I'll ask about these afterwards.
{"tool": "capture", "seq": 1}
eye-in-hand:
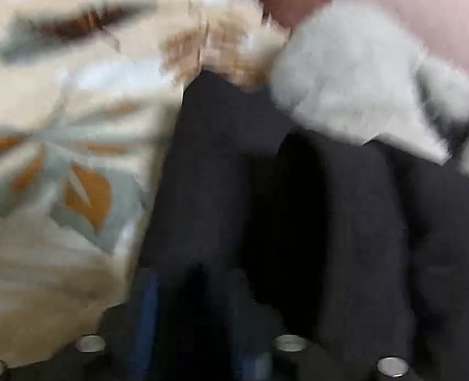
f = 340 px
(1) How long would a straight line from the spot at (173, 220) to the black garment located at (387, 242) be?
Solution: 9.4 cm
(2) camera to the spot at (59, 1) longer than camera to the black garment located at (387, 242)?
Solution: yep
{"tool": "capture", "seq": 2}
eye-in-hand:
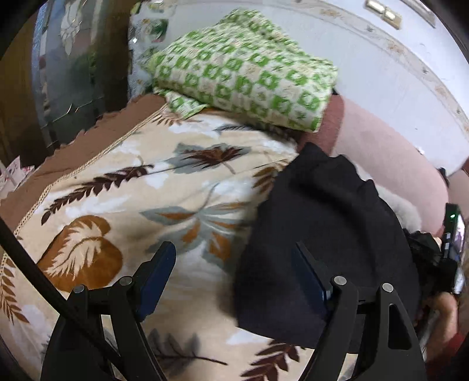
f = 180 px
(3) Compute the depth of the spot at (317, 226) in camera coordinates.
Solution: 18.3 cm
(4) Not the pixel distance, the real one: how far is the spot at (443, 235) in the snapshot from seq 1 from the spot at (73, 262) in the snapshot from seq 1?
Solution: 18.5 cm
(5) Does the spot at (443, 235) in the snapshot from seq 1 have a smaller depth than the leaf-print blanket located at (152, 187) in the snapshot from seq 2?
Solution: yep
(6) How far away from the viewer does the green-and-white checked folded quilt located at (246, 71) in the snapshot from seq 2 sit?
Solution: 33.2 cm
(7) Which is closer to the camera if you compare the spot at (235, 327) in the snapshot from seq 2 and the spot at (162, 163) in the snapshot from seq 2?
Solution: the spot at (235, 327) in the snapshot from seq 2
